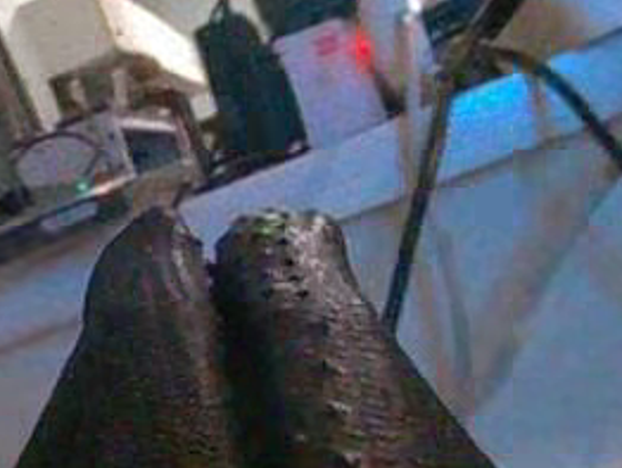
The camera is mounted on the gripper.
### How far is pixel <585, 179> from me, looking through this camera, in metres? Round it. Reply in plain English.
From the viewpoint of this photo, pixel <585, 179> is 0.45 m away.

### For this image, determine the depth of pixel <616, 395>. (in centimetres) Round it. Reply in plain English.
The distance from the camera to pixel <616, 395> is 47 cm.

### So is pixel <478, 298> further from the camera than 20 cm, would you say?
yes

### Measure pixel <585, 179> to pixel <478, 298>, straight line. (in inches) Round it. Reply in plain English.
Taking depth into account, pixel <585, 179> and pixel <478, 298> are 3 in apart.

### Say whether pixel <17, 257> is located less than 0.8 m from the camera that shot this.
yes

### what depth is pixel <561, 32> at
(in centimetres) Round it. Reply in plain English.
The depth of pixel <561, 32> is 43 cm.

